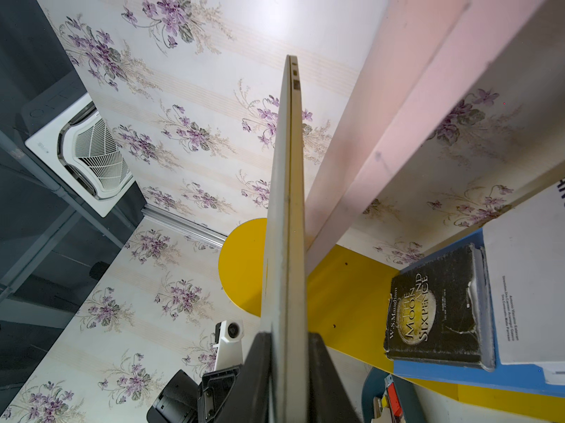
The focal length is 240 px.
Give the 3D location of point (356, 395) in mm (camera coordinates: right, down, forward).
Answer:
(228, 530, 734)

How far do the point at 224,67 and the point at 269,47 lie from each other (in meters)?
0.09

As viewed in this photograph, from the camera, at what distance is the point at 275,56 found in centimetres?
33.8

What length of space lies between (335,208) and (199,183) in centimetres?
61.1

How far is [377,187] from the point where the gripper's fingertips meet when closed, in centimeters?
7.0

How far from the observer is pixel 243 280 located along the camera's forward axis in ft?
1.60

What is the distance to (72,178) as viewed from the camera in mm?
1852

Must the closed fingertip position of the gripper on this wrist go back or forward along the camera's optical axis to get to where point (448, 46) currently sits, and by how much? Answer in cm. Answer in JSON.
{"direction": "back", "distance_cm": 4.0}

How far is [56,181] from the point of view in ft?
5.86

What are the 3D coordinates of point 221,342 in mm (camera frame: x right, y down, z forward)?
(-94, 191, 373)

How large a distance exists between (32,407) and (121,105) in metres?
0.74

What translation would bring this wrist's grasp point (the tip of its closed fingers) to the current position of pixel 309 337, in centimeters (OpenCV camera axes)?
(0.8, -1.3, -2.1)

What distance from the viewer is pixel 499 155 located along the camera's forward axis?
0.33 metres

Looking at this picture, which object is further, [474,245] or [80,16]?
[80,16]

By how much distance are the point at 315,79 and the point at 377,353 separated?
474mm

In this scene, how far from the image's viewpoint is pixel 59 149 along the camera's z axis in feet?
5.54

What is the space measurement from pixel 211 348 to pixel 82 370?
34.4 cm

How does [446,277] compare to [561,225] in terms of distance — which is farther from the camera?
[446,277]

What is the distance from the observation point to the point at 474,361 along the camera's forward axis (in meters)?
0.28

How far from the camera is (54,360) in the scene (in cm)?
66.2

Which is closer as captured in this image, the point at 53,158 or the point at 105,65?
the point at 105,65

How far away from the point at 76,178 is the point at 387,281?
92.36 inches

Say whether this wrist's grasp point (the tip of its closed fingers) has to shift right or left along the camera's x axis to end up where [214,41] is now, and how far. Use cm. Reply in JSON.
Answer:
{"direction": "left", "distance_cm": 10.1}

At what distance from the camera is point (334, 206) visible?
0.12 m

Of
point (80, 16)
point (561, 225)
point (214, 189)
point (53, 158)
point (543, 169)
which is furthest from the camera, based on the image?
point (53, 158)

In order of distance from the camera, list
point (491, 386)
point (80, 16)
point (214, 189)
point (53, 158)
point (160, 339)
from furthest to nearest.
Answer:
point (53, 158) > point (160, 339) > point (214, 189) > point (80, 16) > point (491, 386)

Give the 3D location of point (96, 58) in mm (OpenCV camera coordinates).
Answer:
(-349, -268, 445)
